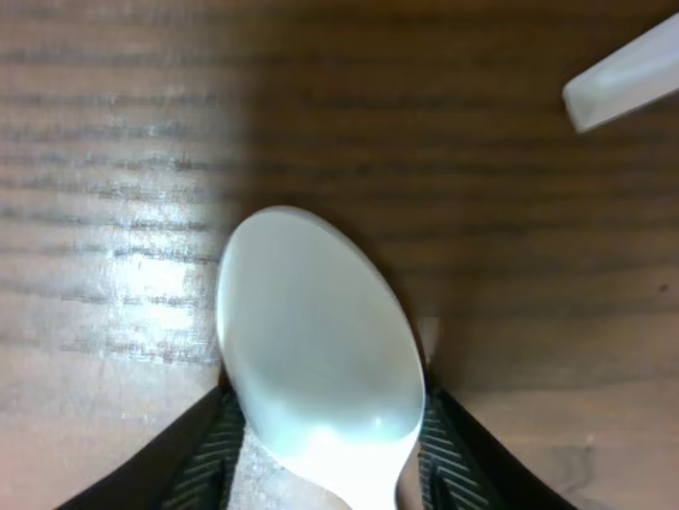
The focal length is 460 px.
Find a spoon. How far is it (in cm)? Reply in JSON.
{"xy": [317, 344], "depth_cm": 8.2}
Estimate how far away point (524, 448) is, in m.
0.100
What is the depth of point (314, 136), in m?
0.073
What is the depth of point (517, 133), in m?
0.072
